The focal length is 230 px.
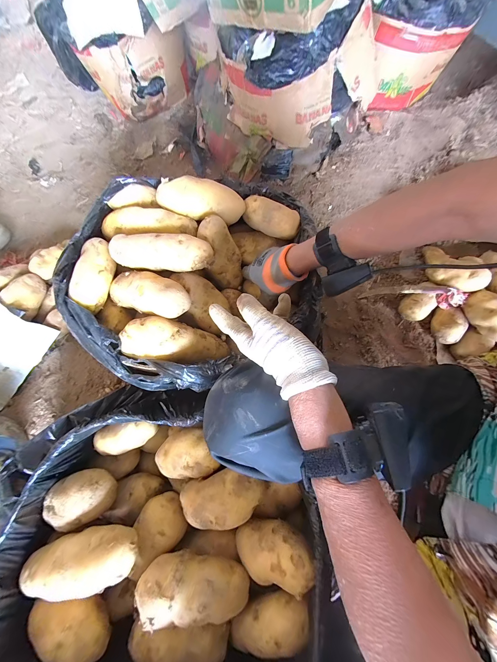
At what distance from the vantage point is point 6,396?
2.197ft

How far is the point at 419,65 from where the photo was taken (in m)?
0.715

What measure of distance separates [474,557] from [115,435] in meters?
0.492

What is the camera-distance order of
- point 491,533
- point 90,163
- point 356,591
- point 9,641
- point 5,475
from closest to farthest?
point 356,591 < point 491,533 < point 9,641 < point 5,475 < point 90,163

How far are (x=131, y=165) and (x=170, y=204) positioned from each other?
2.419 ft

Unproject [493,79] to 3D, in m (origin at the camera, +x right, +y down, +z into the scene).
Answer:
(0.923, -0.949, 0.842)

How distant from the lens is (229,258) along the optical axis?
0.468m

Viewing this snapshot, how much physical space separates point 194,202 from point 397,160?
2.794ft

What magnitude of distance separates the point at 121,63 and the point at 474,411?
1389mm

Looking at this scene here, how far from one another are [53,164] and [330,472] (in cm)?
141.6

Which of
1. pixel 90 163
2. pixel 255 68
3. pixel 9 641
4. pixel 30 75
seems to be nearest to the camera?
pixel 9 641

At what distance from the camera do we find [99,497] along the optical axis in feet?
1.244

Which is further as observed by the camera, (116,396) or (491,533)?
(116,396)

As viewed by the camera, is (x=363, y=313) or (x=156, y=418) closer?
(x=156, y=418)

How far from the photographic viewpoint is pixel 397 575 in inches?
6.30

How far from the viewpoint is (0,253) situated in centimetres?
82.7

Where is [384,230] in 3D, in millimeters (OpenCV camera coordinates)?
(165, -123, 278)

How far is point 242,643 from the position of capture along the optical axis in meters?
0.330

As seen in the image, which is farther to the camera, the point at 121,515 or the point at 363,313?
the point at 363,313

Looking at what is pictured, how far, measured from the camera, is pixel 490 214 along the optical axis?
0.212 meters

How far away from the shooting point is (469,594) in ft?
0.736

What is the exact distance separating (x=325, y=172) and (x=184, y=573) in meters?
1.117

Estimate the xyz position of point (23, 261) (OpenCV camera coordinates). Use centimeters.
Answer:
(-77.0, -24.3, 81.7)
